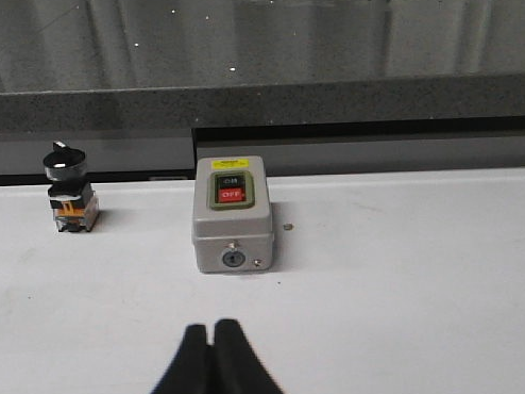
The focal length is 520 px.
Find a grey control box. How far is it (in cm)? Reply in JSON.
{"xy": [232, 233], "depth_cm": 37.1}
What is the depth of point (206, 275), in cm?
39.3
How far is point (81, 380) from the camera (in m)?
0.315
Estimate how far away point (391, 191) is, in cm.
47.9
